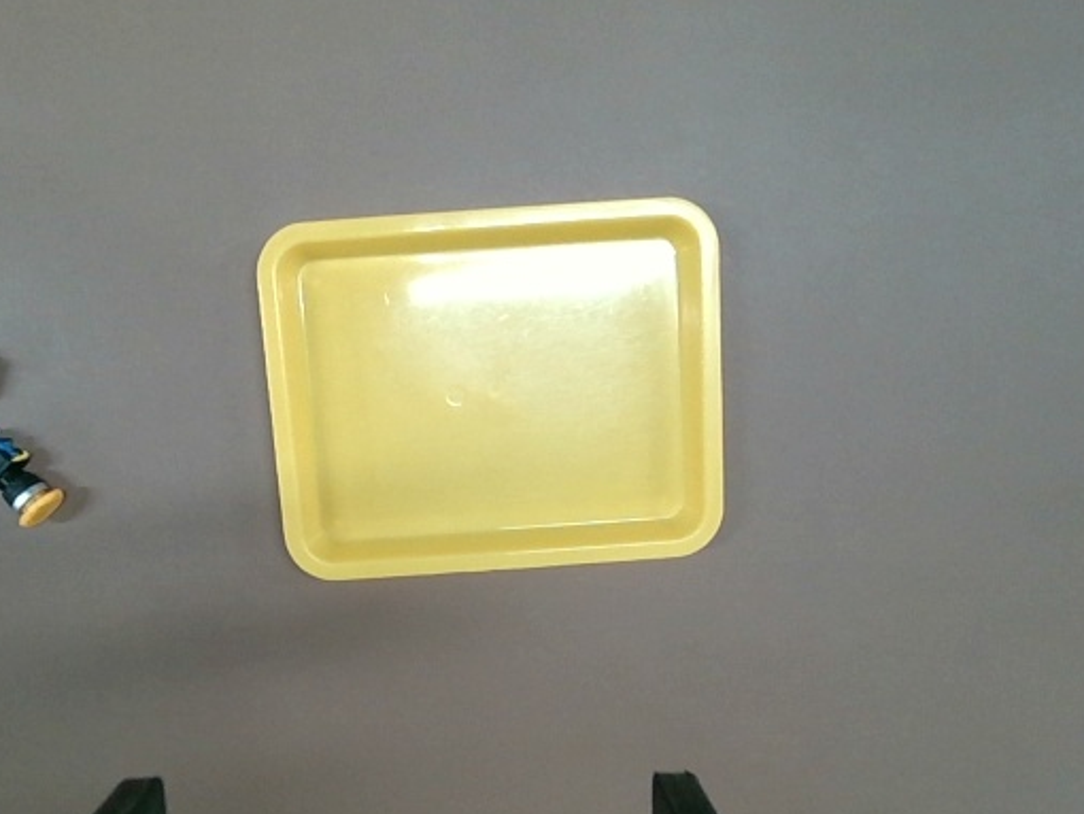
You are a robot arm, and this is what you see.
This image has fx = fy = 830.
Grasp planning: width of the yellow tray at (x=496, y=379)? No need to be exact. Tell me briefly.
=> The yellow tray at (x=496, y=379) is approximately 33 cm in width.
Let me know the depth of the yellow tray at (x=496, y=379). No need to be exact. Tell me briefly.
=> The camera sees the yellow tray at (x=496, y=379) at a depth of 63 cm.
